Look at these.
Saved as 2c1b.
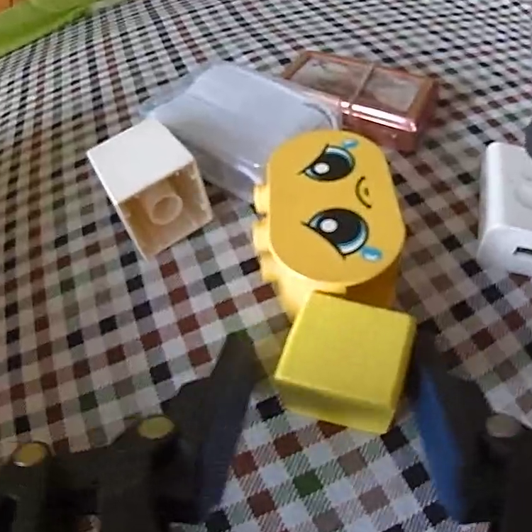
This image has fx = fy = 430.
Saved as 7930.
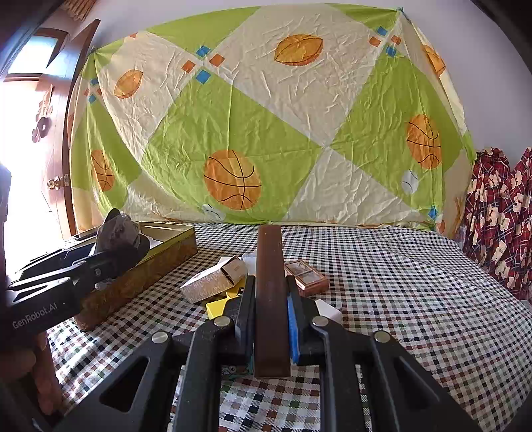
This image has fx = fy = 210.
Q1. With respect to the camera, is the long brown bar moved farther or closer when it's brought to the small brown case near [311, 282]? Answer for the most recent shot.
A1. farther

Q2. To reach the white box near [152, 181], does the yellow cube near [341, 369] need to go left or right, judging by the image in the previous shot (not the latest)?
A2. left

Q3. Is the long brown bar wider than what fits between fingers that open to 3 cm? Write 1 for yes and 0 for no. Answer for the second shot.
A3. 0

